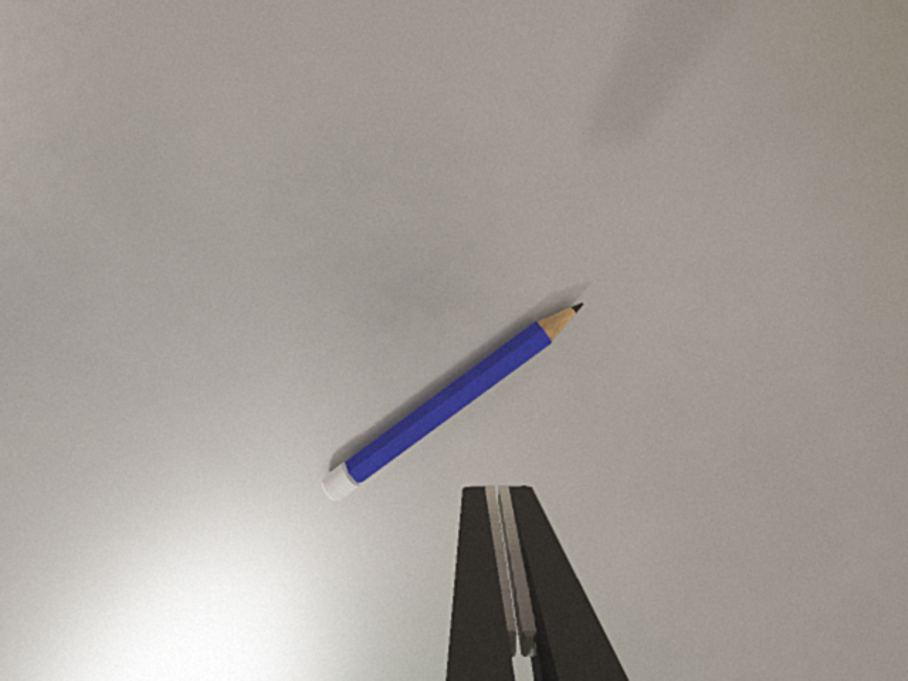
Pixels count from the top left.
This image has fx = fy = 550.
the pencil at (446, 405) offset from gripper (L/R) ... left 10 mm
fingertip-to-point (590, 412) lateral offset ... right 35 mm
closest to fingertips between point (788, 152) and point (884, 41) ... point (788, 152)
the pencil at (446, 405) distance along gripper axis ... 49 mm
remaining end effector advance to point (590, 412) ... 60 mm
